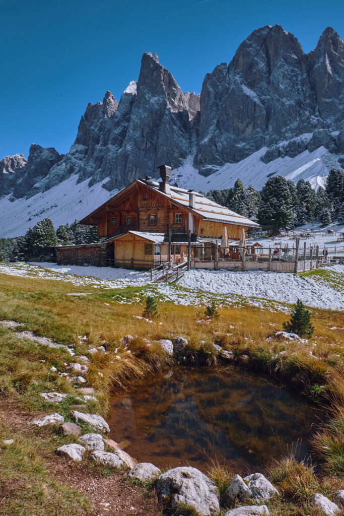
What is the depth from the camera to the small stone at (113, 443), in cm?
578.5
